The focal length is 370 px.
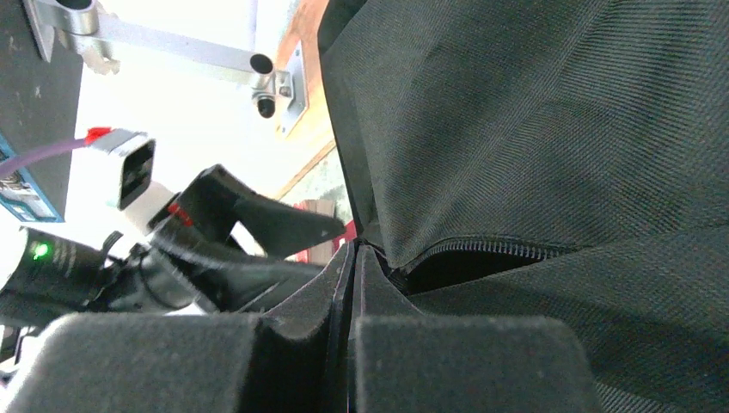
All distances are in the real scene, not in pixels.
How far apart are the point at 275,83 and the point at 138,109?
0.41 m

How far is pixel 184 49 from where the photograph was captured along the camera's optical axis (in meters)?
0.40

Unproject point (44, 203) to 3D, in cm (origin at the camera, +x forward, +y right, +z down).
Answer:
(42.4, -37.6, -0.1)

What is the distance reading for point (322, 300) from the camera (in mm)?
87

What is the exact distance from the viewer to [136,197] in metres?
0.26

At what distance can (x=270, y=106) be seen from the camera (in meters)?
0.48

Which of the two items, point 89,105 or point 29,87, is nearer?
point 29,87

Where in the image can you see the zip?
(491, 248)

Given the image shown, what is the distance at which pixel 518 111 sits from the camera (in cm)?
15.6

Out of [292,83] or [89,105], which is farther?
[89,105]

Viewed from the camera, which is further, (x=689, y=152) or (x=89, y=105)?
(x=89, y=105)

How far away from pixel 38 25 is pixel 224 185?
0.24m

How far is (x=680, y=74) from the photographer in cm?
11.0

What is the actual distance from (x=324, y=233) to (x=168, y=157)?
59.4 centimetres

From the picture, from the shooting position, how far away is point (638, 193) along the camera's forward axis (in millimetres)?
117

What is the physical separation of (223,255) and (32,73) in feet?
0.94

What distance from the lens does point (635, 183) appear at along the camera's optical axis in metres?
0.12

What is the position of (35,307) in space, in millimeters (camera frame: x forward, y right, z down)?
(241, -219, 67)
